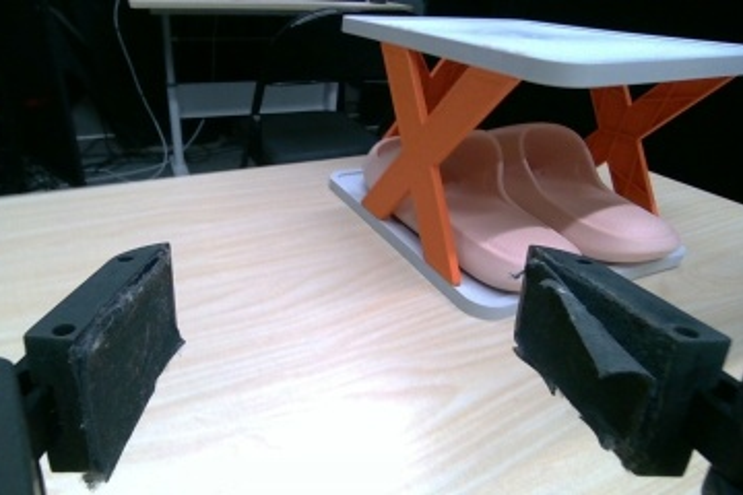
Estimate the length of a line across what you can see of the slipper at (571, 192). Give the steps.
True size ≈ 16.0 cm
Edge pixels: (504, 127), (640, 260)
Size in the image = √((640 - 504)² + (260 - 127)²) = 190 px
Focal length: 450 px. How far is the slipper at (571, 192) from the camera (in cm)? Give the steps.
Depth = focal length × true size / size in the image = 450 × 16.0 / 190 = 37.9 cm
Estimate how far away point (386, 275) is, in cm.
36.1
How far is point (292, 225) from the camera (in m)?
0.422
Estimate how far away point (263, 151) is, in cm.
121.4
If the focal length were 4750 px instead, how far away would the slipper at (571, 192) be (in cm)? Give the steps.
Depth = focal length × true size / size in the image = 4750 × 16.0 / 190 = 400.0 cm
